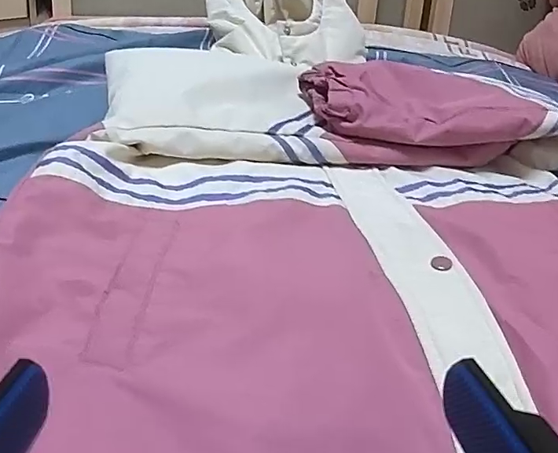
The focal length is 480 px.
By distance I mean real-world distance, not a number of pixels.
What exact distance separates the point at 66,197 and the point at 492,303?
0.902 feet

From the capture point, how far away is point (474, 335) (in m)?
0.24

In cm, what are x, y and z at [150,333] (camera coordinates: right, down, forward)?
(-6.0, 5.0, 21.9)

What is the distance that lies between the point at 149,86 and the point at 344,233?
243 millimetres

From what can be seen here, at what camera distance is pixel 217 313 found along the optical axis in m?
0.24

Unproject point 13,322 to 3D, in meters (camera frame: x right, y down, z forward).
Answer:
(-0.127, 0.046, 0.206)

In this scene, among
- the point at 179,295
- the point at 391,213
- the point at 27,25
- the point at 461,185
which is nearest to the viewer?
the point at 179,295

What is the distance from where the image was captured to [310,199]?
1.133ft

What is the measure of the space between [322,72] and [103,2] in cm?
86.9

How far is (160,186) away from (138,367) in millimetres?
162

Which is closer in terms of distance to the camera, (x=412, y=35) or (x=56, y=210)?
(x=56, y=210)

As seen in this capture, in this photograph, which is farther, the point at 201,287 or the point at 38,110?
the point at 38,110

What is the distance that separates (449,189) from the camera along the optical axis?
1.271ft

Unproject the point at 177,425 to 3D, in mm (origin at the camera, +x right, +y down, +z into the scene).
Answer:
(-40, 80, 182)

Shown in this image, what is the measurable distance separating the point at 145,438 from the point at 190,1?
3.798 ft

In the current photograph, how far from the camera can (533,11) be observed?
1.23 metres

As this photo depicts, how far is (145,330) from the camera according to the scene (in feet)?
0.72

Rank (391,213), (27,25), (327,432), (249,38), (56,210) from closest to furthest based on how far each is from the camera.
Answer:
(327,432) → (56,210) → (391,213) → (249,38) → (27,25)

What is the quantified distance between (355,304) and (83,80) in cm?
45.1

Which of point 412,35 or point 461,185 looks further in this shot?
point 412,35

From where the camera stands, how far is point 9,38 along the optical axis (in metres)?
0.72

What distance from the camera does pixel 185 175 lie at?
354 mm

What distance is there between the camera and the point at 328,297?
0.26 metres
